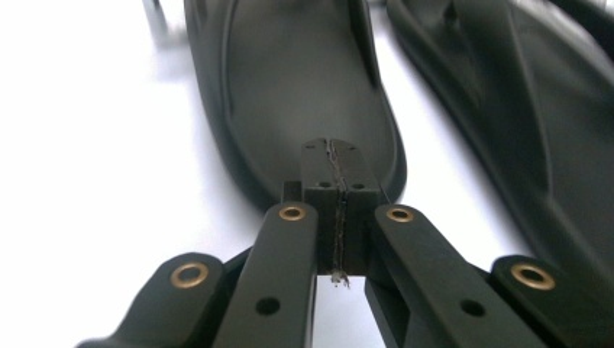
### How far away does pixel 39,58 sit from the point where this was shot in mm?
208 mm

### How far away does pixel 5,157 sit from the point where this was shot in mm?
165 mm

### How far away does pixel 70,51 sit from the point where this was shot in mm?
214 mm

### How far away does pixel 477,108 sit from the point where this was shot in mm?
176 mm

### How far away does pixel 268,232 sit from the point where this was shot in mm?
70 mm

### How far away does pixel 104,77 sit from the point where this was shot in mm?
203 mm

### Determine the distance from pixel 5,157 to pixel 70,51. Measure in mm.
90 mm

